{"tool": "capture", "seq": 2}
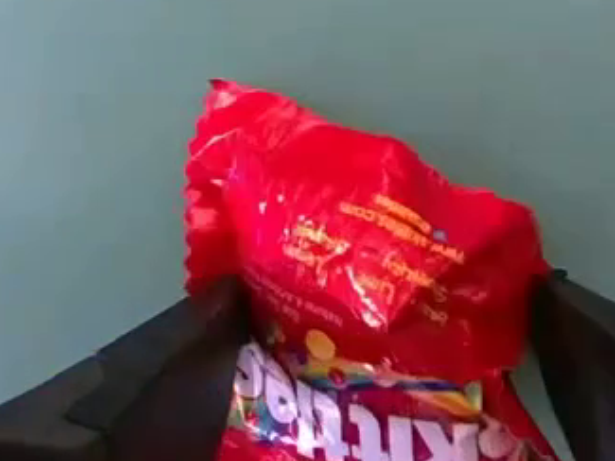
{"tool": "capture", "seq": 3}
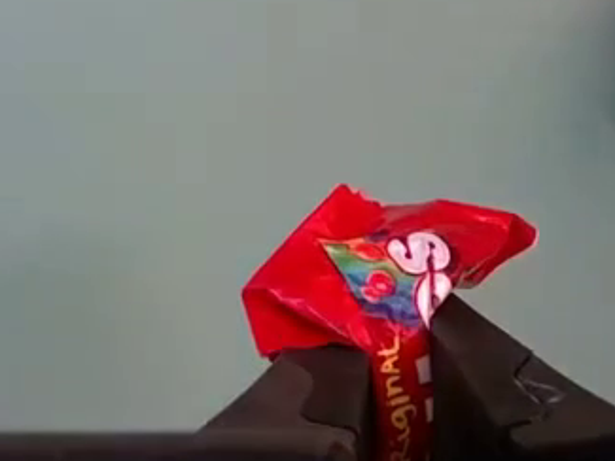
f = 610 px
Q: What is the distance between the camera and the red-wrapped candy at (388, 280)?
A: Approx. 0.087 meters
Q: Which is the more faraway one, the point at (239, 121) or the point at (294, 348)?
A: The point at (239, 121)
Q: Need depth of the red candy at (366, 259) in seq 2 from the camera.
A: Approx. 0.084 meters
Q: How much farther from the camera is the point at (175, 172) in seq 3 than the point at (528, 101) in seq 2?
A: 0.209 meters
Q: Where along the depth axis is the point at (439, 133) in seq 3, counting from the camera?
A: Approx. 0.366 meters
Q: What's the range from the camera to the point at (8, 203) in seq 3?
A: Approx. 0.278 meters
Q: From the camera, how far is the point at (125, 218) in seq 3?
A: Approx. 0.295 meters
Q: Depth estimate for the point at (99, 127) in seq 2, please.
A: Approx. 0.105 meters
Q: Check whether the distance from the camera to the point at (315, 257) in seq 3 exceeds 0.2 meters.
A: Nope
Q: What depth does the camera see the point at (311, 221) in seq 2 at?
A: Approx. 0.086 meters
